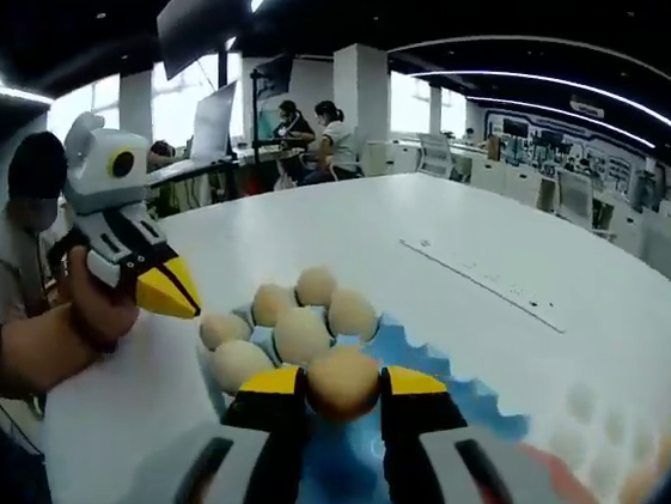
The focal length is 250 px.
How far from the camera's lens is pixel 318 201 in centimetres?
62.0

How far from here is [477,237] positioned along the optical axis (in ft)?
1.384

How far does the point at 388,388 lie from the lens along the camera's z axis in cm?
9.1

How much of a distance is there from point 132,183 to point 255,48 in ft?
15.562

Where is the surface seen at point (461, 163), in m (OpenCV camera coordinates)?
(1.421, -1.011, 2.490)

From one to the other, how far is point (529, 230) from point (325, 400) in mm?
594

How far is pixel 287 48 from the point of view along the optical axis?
3.357m

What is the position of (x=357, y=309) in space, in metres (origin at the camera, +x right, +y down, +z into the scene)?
(0.017, 0.045, 0.193)

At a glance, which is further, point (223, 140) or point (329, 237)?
point (223, 140)

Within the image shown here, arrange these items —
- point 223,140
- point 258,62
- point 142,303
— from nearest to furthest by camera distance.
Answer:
1. point 142,303
2. point 223,140
3. point 258,62

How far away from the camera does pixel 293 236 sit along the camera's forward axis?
0.435 m

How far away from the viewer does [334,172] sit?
2067mm

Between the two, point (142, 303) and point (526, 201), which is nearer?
point (142, 303)

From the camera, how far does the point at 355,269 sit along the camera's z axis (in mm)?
336

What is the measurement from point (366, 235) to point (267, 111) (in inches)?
68.33

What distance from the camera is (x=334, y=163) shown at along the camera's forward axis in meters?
2.116

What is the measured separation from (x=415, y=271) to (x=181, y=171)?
26.21 inches

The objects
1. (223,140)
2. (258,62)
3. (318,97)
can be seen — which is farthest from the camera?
(318,97)

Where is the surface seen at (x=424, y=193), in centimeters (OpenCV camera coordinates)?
(26.0, -17.3, 69.7)

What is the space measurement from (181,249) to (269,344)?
335 millimetres

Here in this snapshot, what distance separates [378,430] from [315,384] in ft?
0.205

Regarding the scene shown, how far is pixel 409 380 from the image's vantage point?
0.301 feet
